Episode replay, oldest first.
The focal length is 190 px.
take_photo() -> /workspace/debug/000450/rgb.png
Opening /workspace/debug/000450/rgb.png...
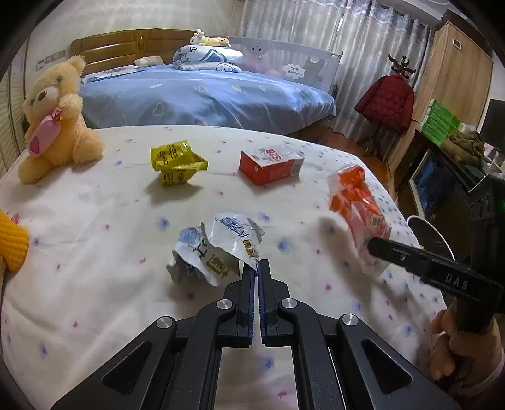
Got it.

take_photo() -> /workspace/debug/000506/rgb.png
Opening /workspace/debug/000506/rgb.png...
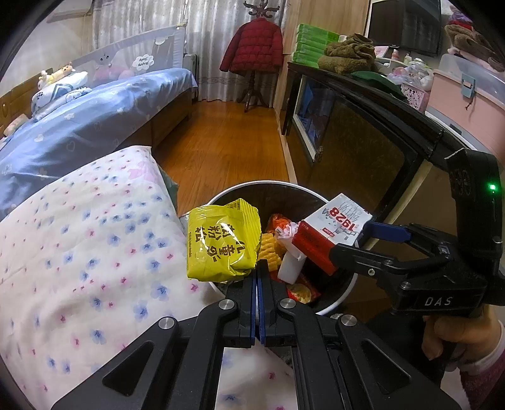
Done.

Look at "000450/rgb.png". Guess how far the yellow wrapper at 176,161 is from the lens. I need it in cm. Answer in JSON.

{"value_cm": 20.3}

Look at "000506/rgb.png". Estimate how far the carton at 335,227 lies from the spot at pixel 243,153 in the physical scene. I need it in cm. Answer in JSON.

{"value_cm": 117.5}

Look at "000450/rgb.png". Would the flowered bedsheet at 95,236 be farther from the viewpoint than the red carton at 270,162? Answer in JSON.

{"value": false}

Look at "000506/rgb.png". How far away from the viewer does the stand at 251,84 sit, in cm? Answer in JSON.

{"value_cm": 181.0}

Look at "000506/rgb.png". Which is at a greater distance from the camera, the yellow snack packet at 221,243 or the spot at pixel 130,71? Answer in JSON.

{"value": "spot at pixel 130,71"}

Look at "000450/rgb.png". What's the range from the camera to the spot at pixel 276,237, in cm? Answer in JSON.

{"value_cm": 20.1}

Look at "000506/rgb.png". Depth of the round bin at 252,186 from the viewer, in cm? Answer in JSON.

{"value_cm": 28.2}

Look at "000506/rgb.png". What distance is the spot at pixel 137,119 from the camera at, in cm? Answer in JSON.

{"value_cm": 73.4}

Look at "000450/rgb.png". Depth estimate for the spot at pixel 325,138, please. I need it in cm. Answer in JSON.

{"value_cm": 196.8}

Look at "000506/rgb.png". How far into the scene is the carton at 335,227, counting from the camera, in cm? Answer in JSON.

{"value_cm": 16.1}

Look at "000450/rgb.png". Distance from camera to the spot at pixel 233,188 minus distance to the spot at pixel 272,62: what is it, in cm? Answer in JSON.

{"value_cm": -137.3}

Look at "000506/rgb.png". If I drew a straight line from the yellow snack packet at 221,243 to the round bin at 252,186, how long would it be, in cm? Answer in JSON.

{"value_cm": 18.7}

